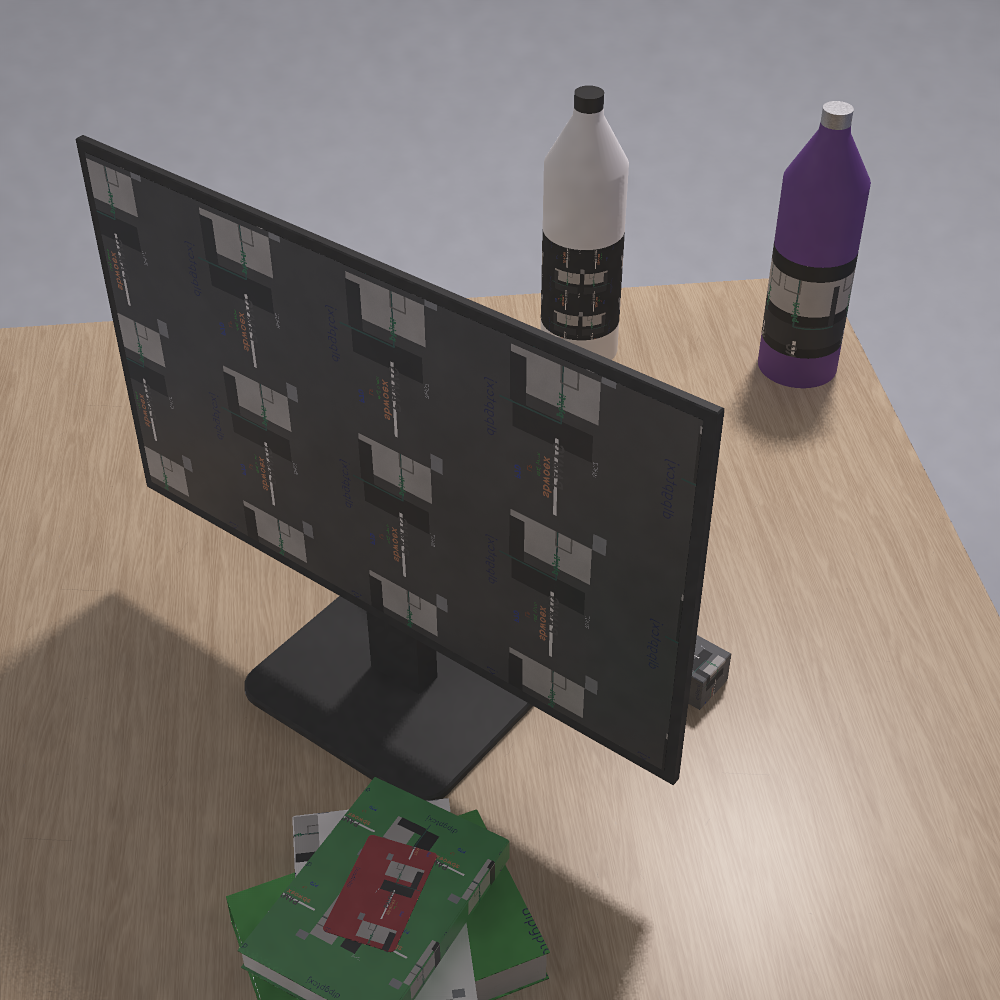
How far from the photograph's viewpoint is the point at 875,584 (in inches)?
55.76

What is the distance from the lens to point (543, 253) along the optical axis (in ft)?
5.291

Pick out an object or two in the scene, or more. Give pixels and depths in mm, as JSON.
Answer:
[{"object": "card", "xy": [380, 893], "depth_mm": 1067}, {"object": "monitor", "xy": [412, 484], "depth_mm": 1121}]

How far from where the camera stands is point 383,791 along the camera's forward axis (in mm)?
1136

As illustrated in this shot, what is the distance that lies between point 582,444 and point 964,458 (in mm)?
2064

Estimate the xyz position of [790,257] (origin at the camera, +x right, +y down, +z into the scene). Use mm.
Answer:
(301, -251, 1553)

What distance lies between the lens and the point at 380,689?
4.281 feet

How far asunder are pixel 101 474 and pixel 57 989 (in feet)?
1.935

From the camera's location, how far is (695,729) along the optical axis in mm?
1284

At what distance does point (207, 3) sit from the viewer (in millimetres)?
4462

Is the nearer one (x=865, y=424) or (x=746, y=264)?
(x=865, y=424)

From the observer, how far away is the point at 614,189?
60.41 inches

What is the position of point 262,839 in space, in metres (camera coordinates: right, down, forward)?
(-0.190, 0.271, 1.199)

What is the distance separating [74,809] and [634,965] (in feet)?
1.536

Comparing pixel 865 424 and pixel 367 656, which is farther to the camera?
pixel 865 424

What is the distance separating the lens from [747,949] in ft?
3.687

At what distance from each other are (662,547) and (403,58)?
3.455m

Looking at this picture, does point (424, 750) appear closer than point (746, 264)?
Yes
